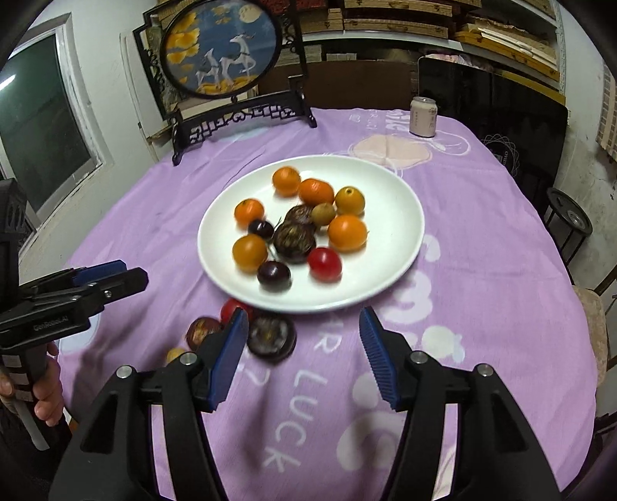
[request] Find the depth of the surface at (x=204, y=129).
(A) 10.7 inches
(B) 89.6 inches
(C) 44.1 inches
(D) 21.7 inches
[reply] D
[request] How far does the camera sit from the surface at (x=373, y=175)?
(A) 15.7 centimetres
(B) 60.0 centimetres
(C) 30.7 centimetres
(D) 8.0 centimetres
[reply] C
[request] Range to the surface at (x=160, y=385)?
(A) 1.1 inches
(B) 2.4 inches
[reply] B
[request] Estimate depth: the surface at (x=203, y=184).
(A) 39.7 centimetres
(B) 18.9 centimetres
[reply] A
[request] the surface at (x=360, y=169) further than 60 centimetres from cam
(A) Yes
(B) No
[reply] B
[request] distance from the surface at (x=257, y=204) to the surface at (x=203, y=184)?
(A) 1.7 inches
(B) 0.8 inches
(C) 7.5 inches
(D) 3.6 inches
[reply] C
